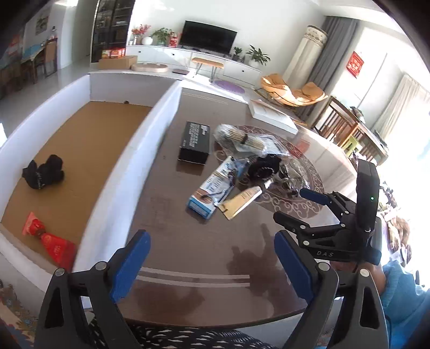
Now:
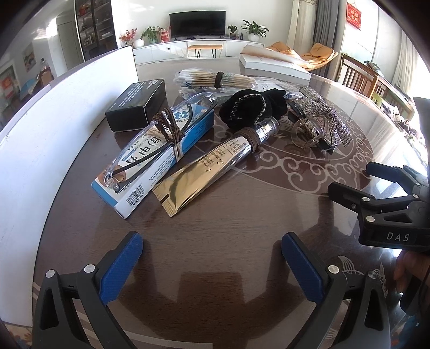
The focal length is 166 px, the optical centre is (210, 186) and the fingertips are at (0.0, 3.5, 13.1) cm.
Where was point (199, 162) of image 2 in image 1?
[240, 195]
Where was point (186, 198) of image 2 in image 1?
[236, 212]
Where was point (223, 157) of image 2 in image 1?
[251, 195]
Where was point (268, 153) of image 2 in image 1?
[266, 194]
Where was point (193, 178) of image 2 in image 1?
[238, 203]
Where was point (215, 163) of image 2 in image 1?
[248, 198]
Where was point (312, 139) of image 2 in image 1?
[288, 189]
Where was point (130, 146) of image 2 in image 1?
[208, 180]
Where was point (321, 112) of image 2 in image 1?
[297, 177]
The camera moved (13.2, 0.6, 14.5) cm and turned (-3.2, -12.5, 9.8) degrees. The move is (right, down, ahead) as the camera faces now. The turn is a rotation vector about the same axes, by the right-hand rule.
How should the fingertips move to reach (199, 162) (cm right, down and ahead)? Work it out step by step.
In image 1: (240, 195)
Lens distortion: small
Without the rotation = (240, 195) rotated by (3.2, 12.5, -9.8) degrees = (280, 177)
Shift in x = 280 - 199 = 81 px
Pixels from centre = 280 - 210 = 70 px
Depth = (focal length * move right - pixels from centre * move ahead) / shift = (166 * 13.2 - 70 * 14.5) / 81 = (2191.2 - 1015) / 81 = 1176.2 / 81 = 14.5 cm
Right of the camera = (x - centre x) * depth / focal length = (199 - 210) * 14.5 / 166 = -1.0 cm
Down from the camera = (y - centre y) * depth / focal length = (162 - 186) * 14.5 / 166 = -2.1 cm
Offset = (right, down, depth) - fingertips = (-1.0, -2.1, 14.5) - (0.0, 3.5, 13.1) = (-1.0, -5.6, 1.4) cm
Between the fingers? no
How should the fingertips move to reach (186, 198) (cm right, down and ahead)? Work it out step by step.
In image 1: (236, 212)
Lens distortion: small
Without the rotation = (236, 212) rotated by (3.2, 12.5, -9.8) degrees = (278, 196)
Shift in x = 278 - 186 = 92 px
Pixels from centre = 278 - 210 = 68 px
Depth = (focal length * move right - pixels from centre * move ahead) / shift = (166 * 13.2 - 68 * 14.5) / 92 = (2191.2 - 986) / 92 = 1205.2 / 92 = 13.1 cm
Right of the camera = (x - centre x) * depth / focal length = (186 - 210) * 13.1 / 166 = -1.9 cm
Down from the camera = (y - centre y) * depth / focal length = (198 - 186) * 13.1 / 166 = 0.9 cm
Offset = (right, down, depth) - fingertips = (-1.9, 0.9, 13.1) - (0.0, 3.5, 13.1) = (-1.9, -2.6, 0.0) cm
Between the fingers? no
